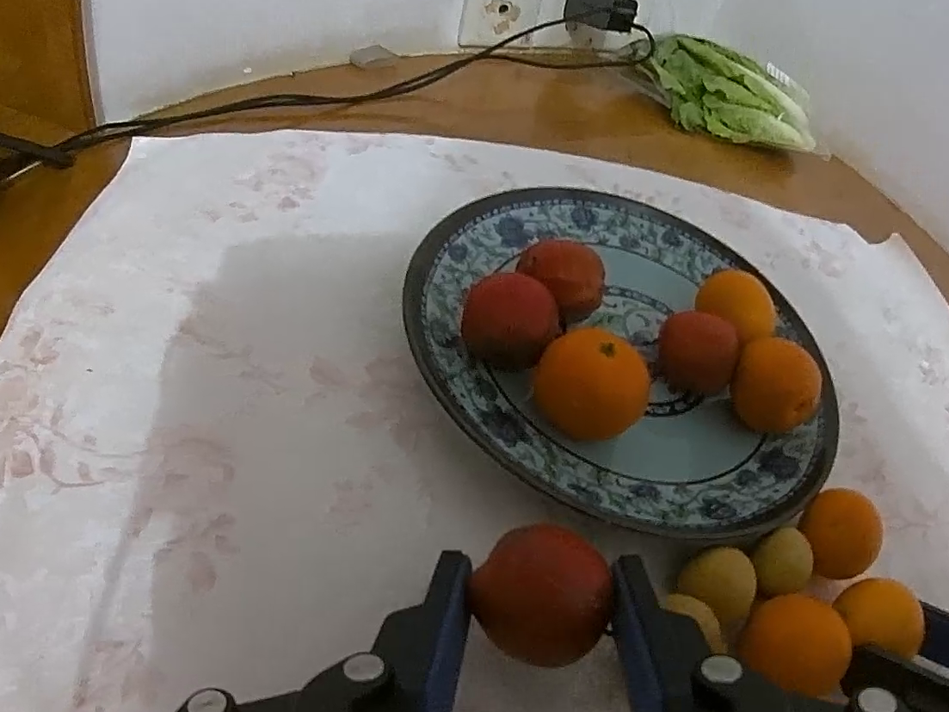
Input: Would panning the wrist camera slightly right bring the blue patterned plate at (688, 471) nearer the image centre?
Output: yes
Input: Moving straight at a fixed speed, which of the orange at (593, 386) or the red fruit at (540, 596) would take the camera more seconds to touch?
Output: the orange
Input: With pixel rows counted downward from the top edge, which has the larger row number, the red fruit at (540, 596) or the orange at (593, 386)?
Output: the red fruit
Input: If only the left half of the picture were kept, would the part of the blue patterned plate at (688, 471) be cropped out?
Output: yes
